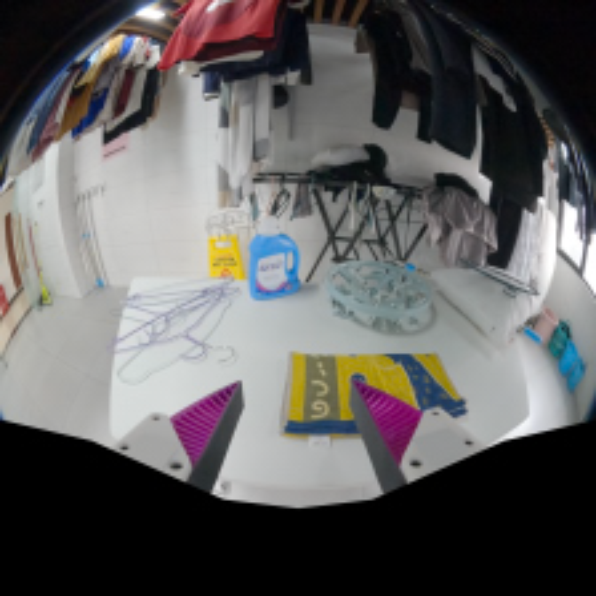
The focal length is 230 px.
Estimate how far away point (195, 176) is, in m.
1.470
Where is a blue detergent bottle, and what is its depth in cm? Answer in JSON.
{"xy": [272, 251], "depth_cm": 61.0}
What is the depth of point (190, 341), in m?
0.499
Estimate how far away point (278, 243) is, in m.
0.607
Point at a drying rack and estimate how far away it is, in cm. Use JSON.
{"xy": [387, 240], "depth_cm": 171.2}
